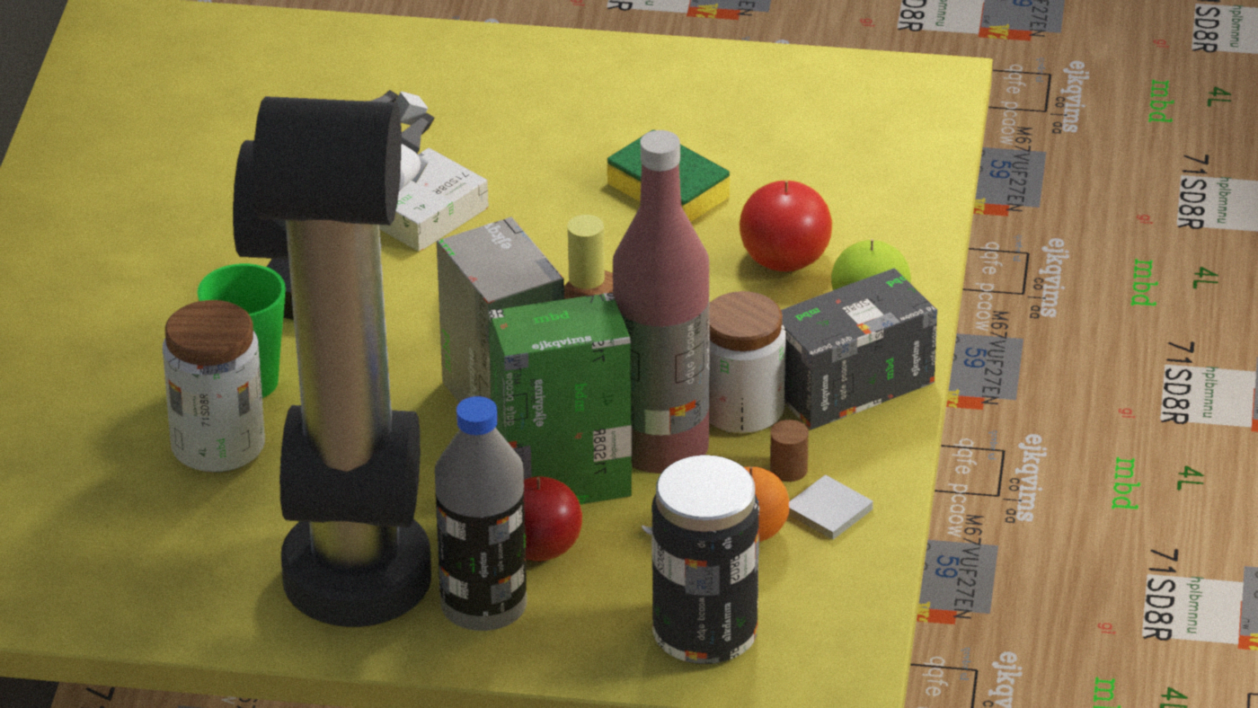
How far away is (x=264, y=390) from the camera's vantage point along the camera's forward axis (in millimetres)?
3963

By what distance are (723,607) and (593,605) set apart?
13.7cm

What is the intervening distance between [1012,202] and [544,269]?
1415 mm

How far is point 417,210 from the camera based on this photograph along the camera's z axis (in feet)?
13.50

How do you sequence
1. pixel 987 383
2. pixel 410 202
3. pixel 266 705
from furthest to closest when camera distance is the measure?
1. pixel 987 383
2. pixel 266 705
3. pixel 410 202

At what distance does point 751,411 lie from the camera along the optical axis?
12.816 feet

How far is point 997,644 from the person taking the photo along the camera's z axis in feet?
15.21

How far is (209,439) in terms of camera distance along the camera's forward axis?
3.87 meters

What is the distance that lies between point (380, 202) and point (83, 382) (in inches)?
23.41

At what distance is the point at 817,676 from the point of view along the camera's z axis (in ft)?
12.13

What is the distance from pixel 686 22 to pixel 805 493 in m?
1.68

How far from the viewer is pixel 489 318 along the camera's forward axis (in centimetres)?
379.5

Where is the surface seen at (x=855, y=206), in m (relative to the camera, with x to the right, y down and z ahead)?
(0.195, -0.127, 4.166)

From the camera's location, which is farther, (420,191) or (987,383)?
(987,383)

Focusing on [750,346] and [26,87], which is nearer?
[750,346]

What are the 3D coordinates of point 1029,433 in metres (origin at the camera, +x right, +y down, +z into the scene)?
(0.403, 0.080, 4.883)

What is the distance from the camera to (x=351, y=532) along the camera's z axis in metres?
3.71

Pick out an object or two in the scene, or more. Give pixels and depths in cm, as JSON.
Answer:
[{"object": "tile", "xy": [829, 507], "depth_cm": 384.1}]
